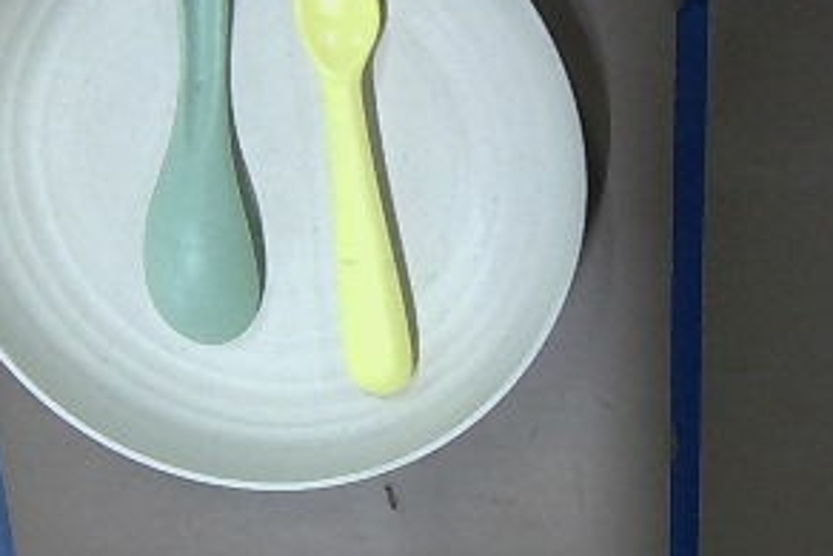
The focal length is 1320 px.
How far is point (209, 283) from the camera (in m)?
0.42
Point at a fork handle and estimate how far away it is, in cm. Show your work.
Position in the image: (369, 278)
Edges: (340, 85), (386, 395)
Span in pixels = sqrt((386 - 340)^2 + (395 - 85)^2) = 313 px
Physical span: about 10.1 cm
Distance = focal length * physical span / span in pixels = 1320 * 10.1 / 313 = 42.6 cm
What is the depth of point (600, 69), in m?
0.41
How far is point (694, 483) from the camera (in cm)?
45.7
